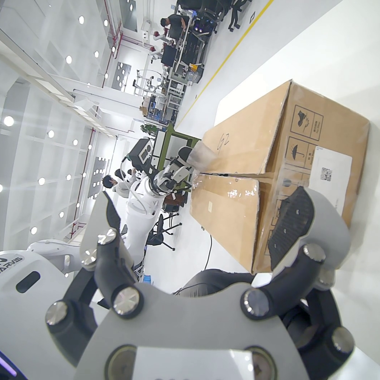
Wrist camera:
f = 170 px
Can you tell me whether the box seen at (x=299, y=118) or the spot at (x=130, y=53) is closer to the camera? The box seen at (x=299, y=118).
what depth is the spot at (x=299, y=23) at Approx. 1.29 metres.
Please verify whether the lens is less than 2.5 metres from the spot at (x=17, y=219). No.
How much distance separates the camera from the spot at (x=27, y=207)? Approx. 4.49 metres.
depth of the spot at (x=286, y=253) Approx. 0.08 metres.
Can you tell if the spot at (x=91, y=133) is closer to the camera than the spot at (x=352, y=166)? No.
